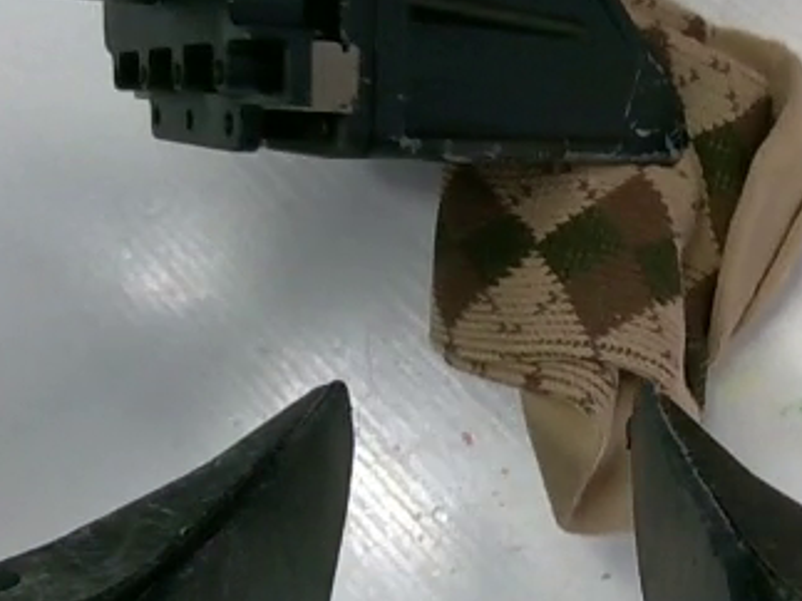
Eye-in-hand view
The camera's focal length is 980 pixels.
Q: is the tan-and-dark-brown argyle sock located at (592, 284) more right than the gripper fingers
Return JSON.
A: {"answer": true}
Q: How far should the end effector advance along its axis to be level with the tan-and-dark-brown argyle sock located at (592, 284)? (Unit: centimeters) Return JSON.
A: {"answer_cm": 3.0}
